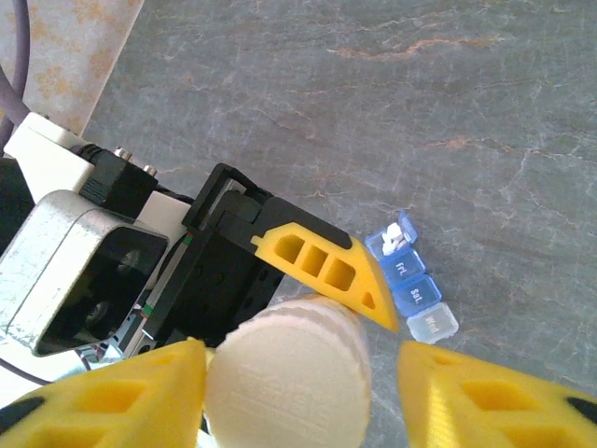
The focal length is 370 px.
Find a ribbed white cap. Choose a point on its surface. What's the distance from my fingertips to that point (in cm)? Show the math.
Where the fingertips would meet: at (303, 358), depth ≈ 9.3 cm
Ribbed white cap: at (289, 386), depth ≈ 8.6 cm
Ahead = object depth - fingertip depth = 8.6 - 9.3 = -0.7 cm
Right of the fingertips ≈ -0.3 cm
Down from the fingertips ≈ 0.4 cm
Distance = √(ahead² + right² + down²) = √((-0.7)² + (-0.3)² + 0.4²) = 0.9 cm
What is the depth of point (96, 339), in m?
0.118
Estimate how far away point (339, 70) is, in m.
0.416
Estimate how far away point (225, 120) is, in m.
0.486
